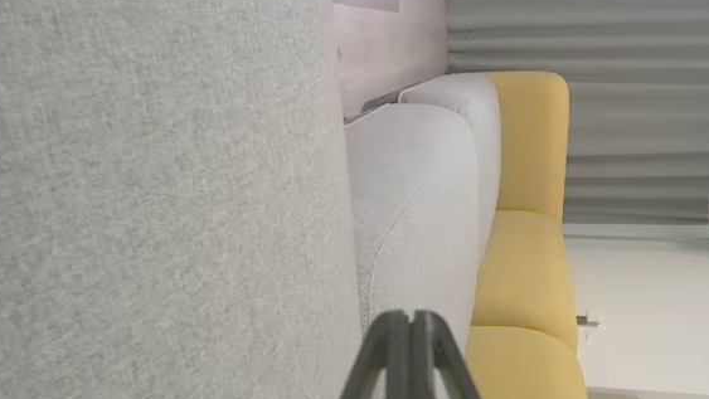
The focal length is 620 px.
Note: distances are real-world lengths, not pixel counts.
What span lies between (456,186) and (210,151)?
981mm

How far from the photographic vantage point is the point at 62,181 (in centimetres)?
14.7

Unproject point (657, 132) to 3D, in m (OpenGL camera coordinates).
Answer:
(1.695, 0.376, -3.391)

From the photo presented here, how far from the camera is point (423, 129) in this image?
126.2 centimetres

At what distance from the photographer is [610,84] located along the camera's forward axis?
339.3 centimetres

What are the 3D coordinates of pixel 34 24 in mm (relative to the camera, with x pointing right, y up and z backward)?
(-68, 37, -142)

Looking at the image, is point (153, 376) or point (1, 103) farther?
point (153, 376)

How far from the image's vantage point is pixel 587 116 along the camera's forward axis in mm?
3461

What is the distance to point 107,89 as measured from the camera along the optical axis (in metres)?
0.162

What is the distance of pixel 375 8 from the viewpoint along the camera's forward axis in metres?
1.955

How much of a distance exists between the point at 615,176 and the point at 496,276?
1863mm

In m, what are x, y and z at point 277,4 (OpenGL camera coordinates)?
(-0.031, 0.080, -0.271)

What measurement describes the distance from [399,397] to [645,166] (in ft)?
12.333

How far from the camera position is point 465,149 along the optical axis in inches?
55.07

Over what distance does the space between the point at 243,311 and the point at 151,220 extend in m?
0.063

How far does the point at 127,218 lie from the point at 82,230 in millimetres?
16

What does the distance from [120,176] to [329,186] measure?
0.181m

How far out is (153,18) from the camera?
0.596 feet

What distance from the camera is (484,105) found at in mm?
2078
